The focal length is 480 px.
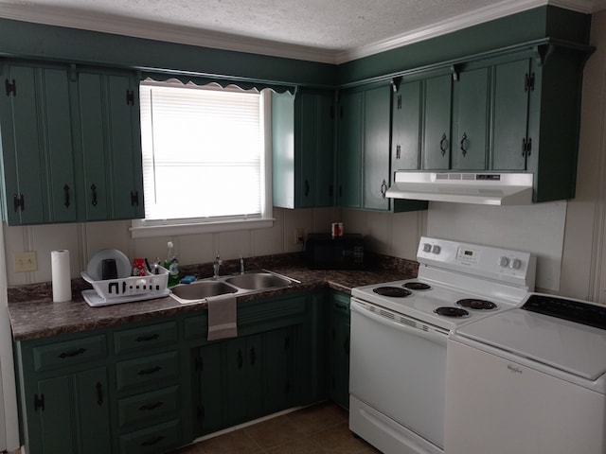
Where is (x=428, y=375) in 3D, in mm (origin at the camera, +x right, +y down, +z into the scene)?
(619, 731, 2385)

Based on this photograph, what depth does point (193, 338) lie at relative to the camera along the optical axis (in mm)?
2705

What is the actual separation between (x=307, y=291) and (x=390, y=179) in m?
0.90

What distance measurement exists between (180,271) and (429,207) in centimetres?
170

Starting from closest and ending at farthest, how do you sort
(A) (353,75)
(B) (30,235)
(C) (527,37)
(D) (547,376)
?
(D) (547,376)
(C) (527,37)
(B) (30,235)
(A) (353,75)

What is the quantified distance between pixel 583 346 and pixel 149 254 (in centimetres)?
244

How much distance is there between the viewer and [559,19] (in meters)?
2.25

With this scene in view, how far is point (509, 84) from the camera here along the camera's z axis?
7.77 ft

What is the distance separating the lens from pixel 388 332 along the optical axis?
2.61 m

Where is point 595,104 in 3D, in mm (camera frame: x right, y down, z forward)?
(1419, -596, 2348)

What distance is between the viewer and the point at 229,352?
291 centimetres

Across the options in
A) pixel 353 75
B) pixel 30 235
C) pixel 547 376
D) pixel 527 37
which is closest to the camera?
pixel 547 376

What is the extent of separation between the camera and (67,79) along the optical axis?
2531mm

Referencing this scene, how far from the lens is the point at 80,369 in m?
2.38

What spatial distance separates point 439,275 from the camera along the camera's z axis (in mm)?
2994

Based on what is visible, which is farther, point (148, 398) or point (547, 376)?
point (148, 398)

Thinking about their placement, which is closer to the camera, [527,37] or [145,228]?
[527,37]

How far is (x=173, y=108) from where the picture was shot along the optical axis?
315cm

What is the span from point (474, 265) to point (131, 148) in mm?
2075

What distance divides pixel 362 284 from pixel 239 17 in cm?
172

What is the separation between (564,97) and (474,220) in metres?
0.84

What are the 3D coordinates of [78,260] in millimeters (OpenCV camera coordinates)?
(-1340, 200, 2879)
